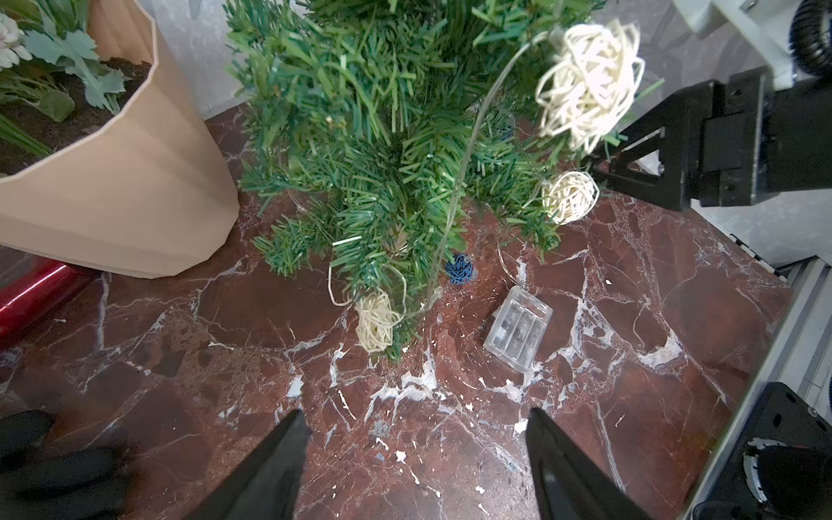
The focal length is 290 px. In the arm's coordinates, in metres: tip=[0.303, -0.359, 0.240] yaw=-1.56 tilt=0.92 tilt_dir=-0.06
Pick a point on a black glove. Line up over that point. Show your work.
Black glove: at (70, 486)
Spot straight below the gripper: (393, 413)
Gap right in the picture ≈ -0.272 m
Gap up in the picture ≈ -0.052 m
Picture right, in the arm's axes = (cos(yaw), sin(yaw)) = (cos(-1.56), sin(-1.56)) = (0.011, -1.000)
Picture up, in the arm's axes = (-sin(yaw), cos(yaw)) = (1.000, 0.011)
Move = gap right × picture right + gap up × picture up = -0.272 × (0.011, -1.000) + (-0.052) × (1.000, 0.011) = (-0.055, 0.271) m
New position = tip + move = (0.303, -0.359) + (-0.055, 0.271) = (0.248, -0.088) m
Length of the move = √((-0.055)² + 0.271²) = 0.277 m
Lined up already (within 0.02 m)? 0.277 ≥ 0.02, so no
